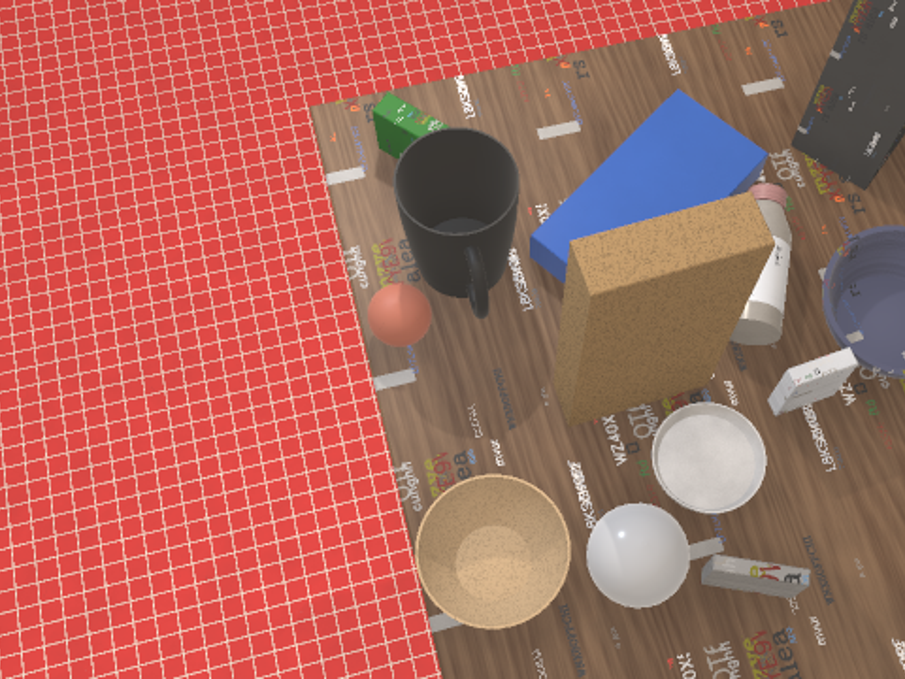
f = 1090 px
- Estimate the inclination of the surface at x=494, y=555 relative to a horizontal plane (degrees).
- 0 deg
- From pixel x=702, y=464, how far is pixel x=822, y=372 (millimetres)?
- 107 millimetres
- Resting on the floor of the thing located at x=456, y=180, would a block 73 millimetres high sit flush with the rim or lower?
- yes
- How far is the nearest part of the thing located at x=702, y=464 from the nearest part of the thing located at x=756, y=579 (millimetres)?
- 35 millimetres
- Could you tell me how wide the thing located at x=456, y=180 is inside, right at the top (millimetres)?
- 81 millimetres
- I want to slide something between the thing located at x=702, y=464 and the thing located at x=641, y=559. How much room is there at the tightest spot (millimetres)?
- 21 millimetres
